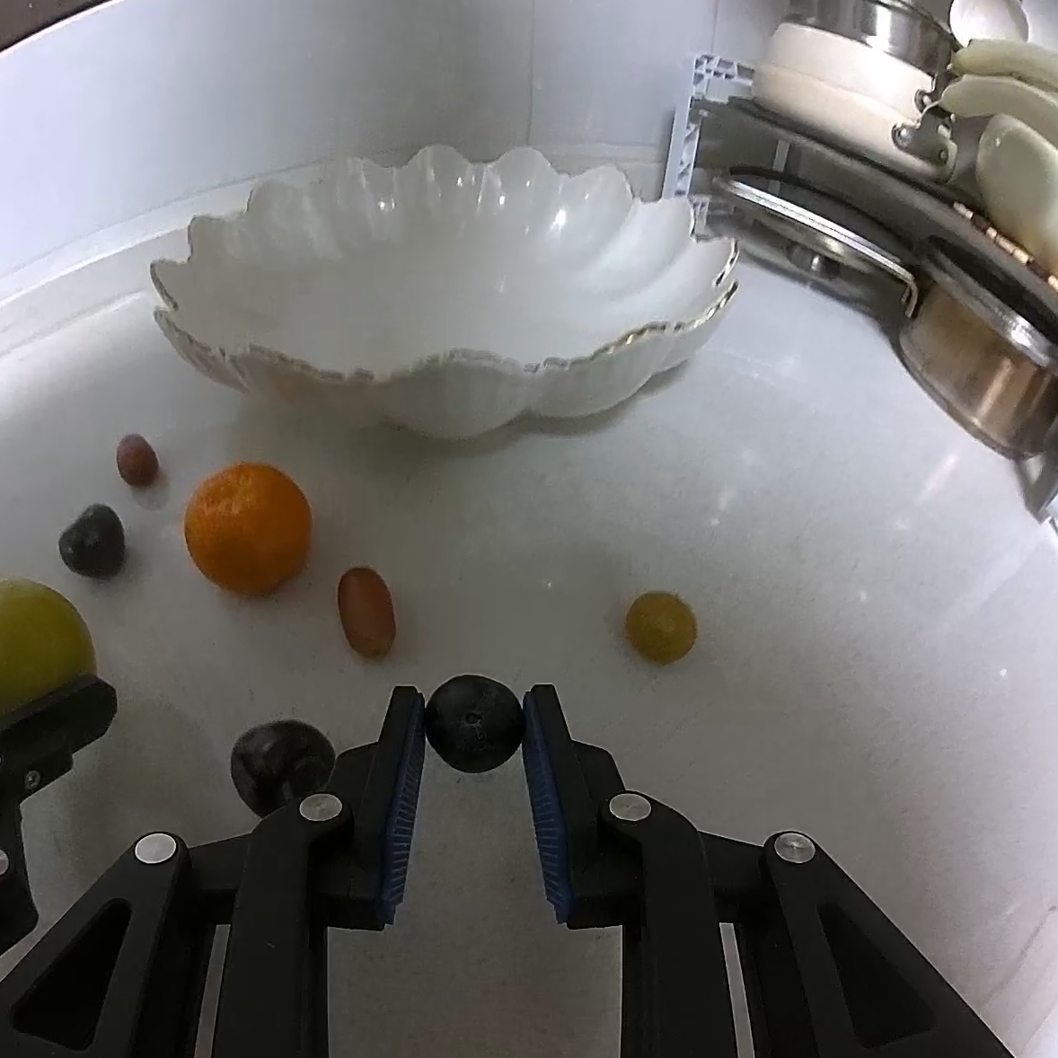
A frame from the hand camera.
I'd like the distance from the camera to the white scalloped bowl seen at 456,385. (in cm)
15.7cm
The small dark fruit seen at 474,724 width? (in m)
0.022m
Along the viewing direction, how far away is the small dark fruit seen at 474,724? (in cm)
11.3cm
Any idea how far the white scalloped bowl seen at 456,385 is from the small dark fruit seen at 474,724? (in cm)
9.6cm
